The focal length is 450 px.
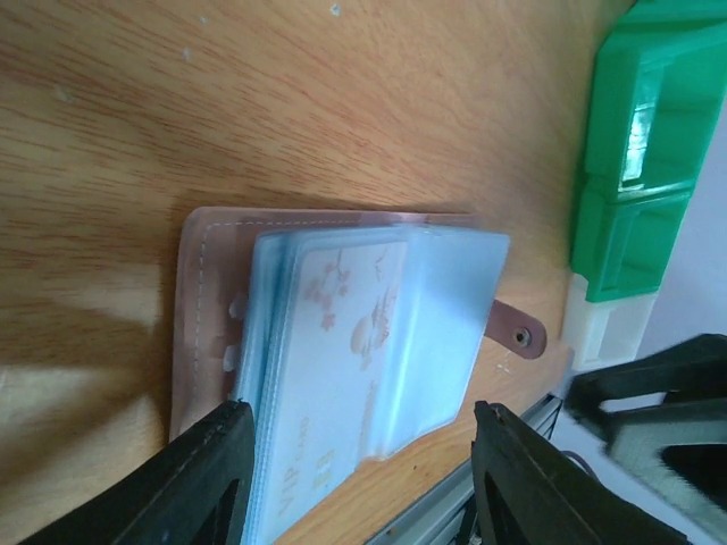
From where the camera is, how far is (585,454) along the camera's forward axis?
69.2cm

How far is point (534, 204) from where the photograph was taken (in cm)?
29.2

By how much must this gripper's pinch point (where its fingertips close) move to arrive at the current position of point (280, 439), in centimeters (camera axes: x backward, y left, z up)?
(-2.3, 2.2, -1.2)

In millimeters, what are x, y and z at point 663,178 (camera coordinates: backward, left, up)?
(-345, -238, 71)

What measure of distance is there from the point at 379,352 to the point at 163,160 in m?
0.096

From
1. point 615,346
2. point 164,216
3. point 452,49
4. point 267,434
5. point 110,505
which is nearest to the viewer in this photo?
point 110,505

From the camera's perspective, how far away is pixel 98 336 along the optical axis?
0.084 meters

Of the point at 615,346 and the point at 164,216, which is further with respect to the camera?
the point at 615,346

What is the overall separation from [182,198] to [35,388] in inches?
1.70

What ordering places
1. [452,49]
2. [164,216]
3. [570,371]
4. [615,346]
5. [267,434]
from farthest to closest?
1. [570,371]
2. [615,346]
3. [452,49]
4. [267,434]
5. [164,216]

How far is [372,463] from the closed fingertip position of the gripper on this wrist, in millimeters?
118

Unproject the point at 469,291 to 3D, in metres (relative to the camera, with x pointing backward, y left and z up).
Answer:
(-0.184, -0.045, -0.009)

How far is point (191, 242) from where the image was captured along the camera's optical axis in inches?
3.54

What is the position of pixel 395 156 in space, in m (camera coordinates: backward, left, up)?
(-0.147, -0.012, 0.037)

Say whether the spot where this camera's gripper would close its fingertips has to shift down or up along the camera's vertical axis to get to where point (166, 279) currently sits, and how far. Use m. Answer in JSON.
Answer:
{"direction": "up", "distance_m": 0.032}

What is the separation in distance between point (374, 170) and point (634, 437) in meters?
0.117

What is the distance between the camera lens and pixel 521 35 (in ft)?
0.661

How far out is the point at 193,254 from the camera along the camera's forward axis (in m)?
0.091

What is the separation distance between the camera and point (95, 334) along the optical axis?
8.3 centimetres

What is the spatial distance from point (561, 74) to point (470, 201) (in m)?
0.123

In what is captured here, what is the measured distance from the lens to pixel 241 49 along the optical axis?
91 mm

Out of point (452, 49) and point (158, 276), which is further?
point (452, 49)

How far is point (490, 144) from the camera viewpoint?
0.677 ft

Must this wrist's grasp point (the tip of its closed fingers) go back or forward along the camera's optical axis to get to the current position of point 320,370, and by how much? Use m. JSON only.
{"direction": "forward", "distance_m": 0.030}

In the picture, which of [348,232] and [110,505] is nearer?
[110,505]

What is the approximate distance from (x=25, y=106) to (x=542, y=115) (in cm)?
25.2

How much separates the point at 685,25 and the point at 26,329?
0.381 m
